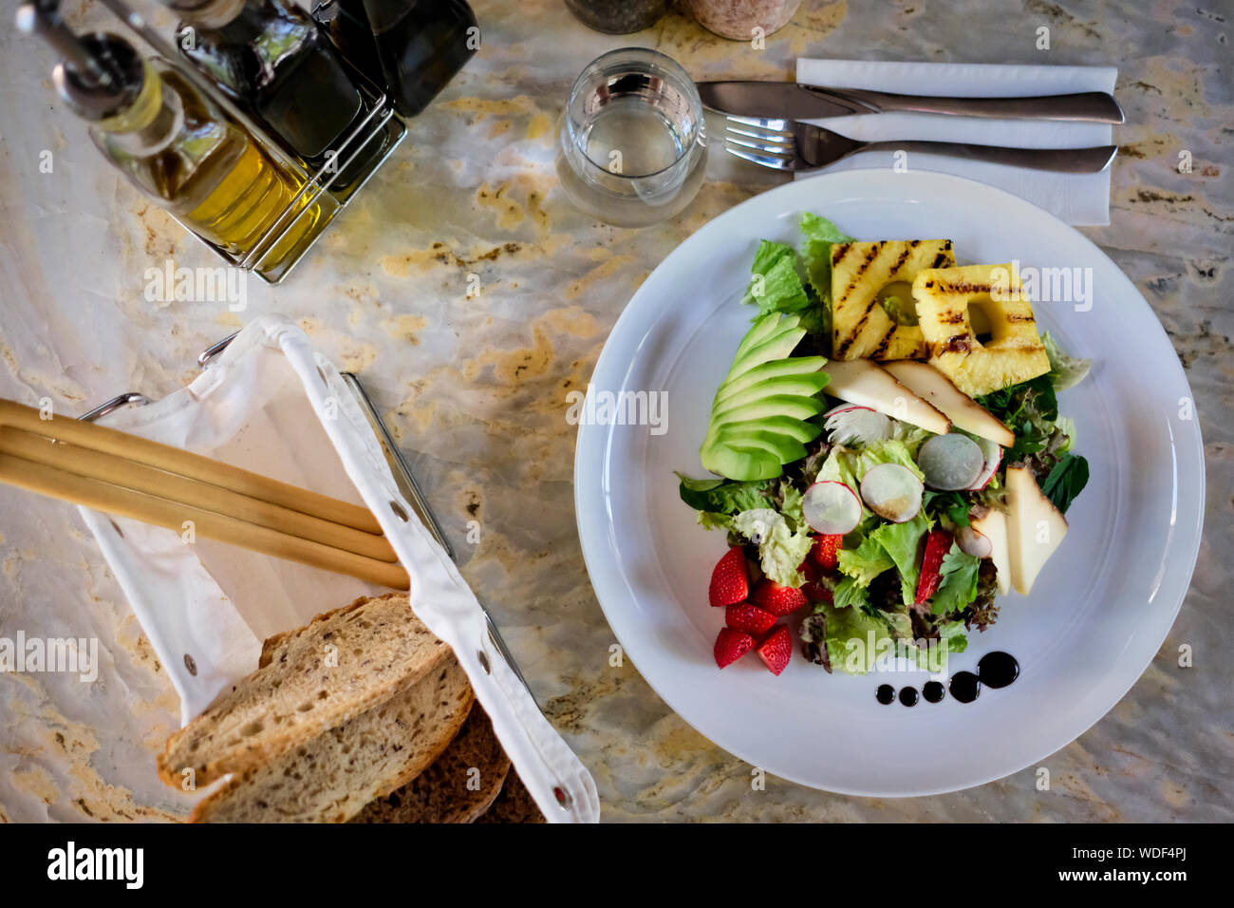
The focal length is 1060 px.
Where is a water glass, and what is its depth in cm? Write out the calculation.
Pixel: (632, 139)
Edges: (626, 226), (638, 47)
Span in pixels = sqrt((638 - 626)^2 + (226 - 47)^2) = 179 px
Physical span: about 9.0 cm
Distance = focal length * physical span / span in pixels = 1060 * 9.0 / 179 = 53.3 cm
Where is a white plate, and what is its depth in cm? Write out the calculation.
Pixel: (1039, 630)
Edges: (575, 457), (1192, 556)
Span in pixels = sqrt((1192 - 575)^2 + (556 - 457)^2) = 625 px
Physical span: about 30.5 cm
Distance = focal length * physical span / span in pixels = 1060 * 30.5 / 625 = 51.7 cm
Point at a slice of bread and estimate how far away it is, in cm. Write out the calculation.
Pixel: (307, 687)
Edges: (160, 773), (420, 620)
Span in pixels = sqrt((420 - 160)^2 + (773 - 620)^2) = 302 px
Physical span: about 13.6 cm
Distance = focal length * physical span / span in pixels = 1060 * 13.6 / 302 = 47.7 cm
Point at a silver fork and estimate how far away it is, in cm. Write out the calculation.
Pixel: (835, 146)
Edges: (724, 139), (1110, 160)
Span in pixels = sqrt((1110 - 724)^2 + (160 - 139)^2) = 387 px
Physical span: about 19.4 cm
Distance = focal length * physical span / span in pixels = 1060 * 19.4 / 387 = 53.1 cm
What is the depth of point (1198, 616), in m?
0.557
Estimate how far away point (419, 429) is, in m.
0.555
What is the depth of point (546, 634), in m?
0.553
